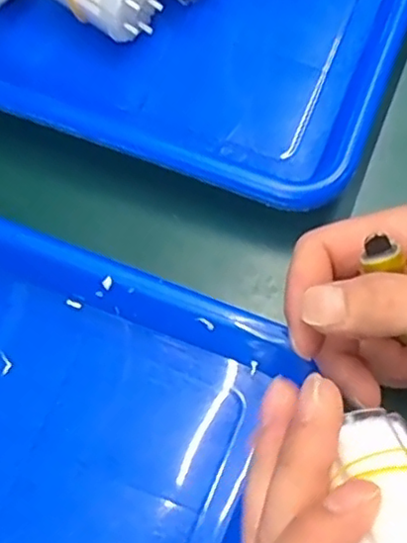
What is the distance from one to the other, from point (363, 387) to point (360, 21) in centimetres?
22.3

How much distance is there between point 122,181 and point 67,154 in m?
0.033

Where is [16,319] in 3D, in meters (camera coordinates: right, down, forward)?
(-0.093, 0.027, 0.337)

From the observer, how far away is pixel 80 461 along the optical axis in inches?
12.10

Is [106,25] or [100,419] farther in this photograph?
[106,25]

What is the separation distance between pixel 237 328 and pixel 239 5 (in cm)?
20.5

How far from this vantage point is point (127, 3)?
364mm

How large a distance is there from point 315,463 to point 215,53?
0.917 feet

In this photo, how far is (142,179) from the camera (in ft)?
1.213

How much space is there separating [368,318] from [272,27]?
0.226 m

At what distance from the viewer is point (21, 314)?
0.338 metres

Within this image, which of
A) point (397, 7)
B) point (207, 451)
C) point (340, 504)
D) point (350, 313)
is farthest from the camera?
point (397, 7)

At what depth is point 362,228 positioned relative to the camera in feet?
0.847

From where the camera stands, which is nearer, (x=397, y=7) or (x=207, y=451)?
(x=207, y=451)

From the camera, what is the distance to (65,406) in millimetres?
320

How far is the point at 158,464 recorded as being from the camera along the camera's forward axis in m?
0.303

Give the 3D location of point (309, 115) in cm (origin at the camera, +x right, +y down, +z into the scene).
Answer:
(5.9, -8.2, 36.3)

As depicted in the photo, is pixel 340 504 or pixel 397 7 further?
pixel 397 7

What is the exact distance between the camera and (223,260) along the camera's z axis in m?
0.349

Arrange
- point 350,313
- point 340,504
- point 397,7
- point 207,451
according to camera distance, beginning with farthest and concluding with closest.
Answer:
point 397,7
point 207,451
point 350,313
point 340,504

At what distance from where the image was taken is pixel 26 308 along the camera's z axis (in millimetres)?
338

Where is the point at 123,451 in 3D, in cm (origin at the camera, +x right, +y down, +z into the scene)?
(-3.9, 8.8, 30.8)
